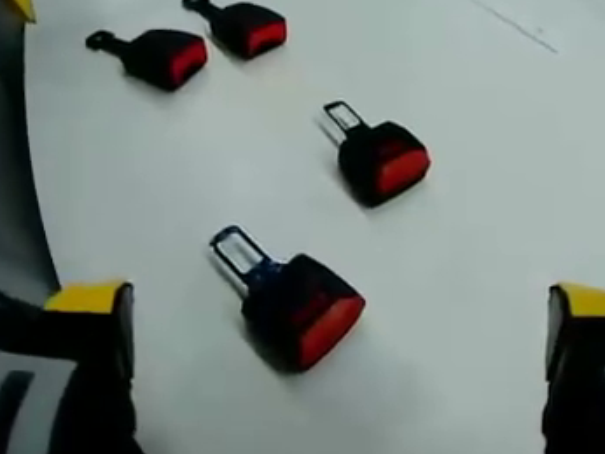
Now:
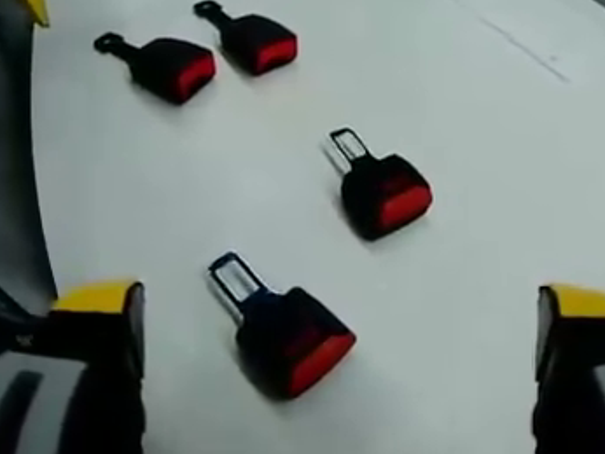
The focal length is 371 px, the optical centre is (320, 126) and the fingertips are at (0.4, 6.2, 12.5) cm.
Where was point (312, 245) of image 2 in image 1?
[312, 214]
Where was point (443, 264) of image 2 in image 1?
[446, 227]
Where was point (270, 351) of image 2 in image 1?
[277, 322]
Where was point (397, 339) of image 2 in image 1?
[407, 304]
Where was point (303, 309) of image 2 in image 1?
[309, 276]
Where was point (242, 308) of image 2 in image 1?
[246, 280]
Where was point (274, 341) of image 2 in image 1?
[281, 311]
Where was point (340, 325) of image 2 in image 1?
[348, 289]
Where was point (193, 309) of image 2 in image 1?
[196, 286]
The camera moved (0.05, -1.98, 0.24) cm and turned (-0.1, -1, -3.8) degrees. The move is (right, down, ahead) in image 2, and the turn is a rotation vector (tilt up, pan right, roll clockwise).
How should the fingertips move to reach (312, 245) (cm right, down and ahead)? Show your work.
Match in image 1: (312, 214)
Lens distortion: too large to triangulate
Depth by eye ≈ 22.5 cm
Right of the camera ≈ -0.5 cm
Down from the camera ≈ 7.5 cm
From the fingertips = (right, down, depth) − fingertips = (-0.5, 7.5, 22.5) − (0.4, 6.2, 12.5) = (-0.9, 1.3, 10.0) cm
If I closed now, would that point be between the fingertips? no
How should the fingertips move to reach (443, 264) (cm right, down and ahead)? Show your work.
Match in image 1: (446, 227)
Lens distortion: too large to triangulate
Depth by eye ≈ 22.6 cm
Right of the camera ≈ 8.2 cm
Down from the camera ≈ 9.2 cm
From the fingertips = (right, down, depth) − fingertips = (8.2, 9.2, 22.6) − (0.4, 6.2, 12.5) = (7.8, 3.0, 10.1) cm
If I closed now, would that point be between the fingertips? no
